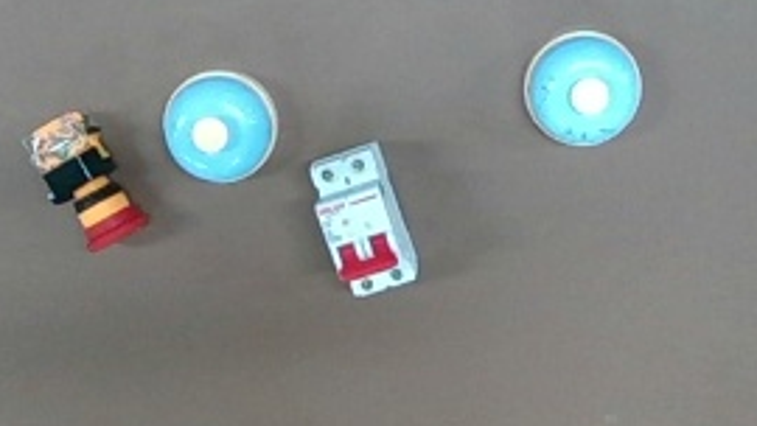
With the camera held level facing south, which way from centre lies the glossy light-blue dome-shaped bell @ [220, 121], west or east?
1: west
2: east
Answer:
2
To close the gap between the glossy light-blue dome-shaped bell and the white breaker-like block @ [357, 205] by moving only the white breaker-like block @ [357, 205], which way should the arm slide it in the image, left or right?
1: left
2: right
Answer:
1
